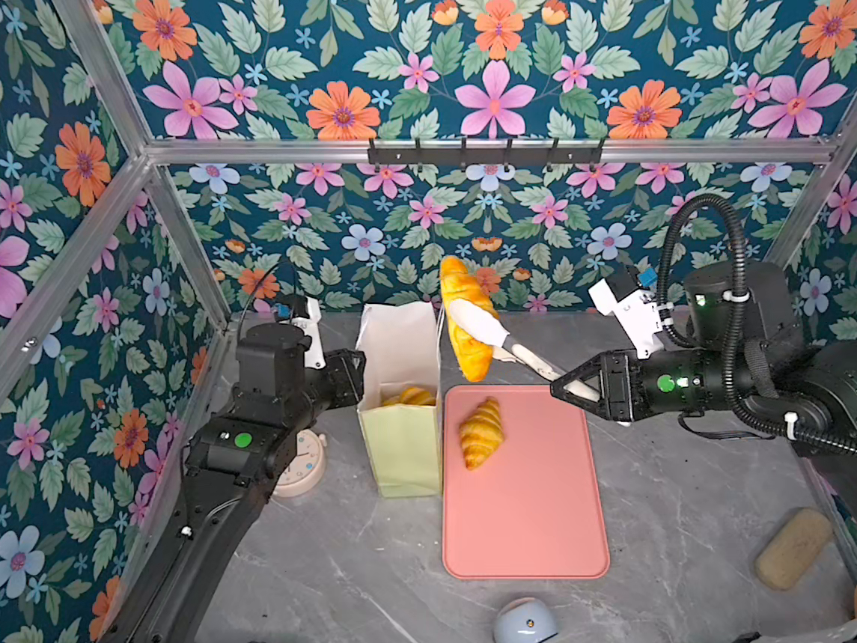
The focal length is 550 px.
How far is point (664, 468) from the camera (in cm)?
99.2
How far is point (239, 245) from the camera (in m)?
1.125
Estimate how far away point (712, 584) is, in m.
0.868
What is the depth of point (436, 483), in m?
0.924
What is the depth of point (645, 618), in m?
0.833
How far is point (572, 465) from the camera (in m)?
0.983
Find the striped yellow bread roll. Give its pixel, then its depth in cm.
(412, 395), 95.2 cm
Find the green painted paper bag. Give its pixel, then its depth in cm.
(400, 405), 76.1 cm
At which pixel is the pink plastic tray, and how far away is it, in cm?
(522, 500), 96.6 cm
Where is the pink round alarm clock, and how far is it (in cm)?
(302, 477), 95.1 cm
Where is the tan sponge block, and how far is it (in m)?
(783, 560), 0.856 m
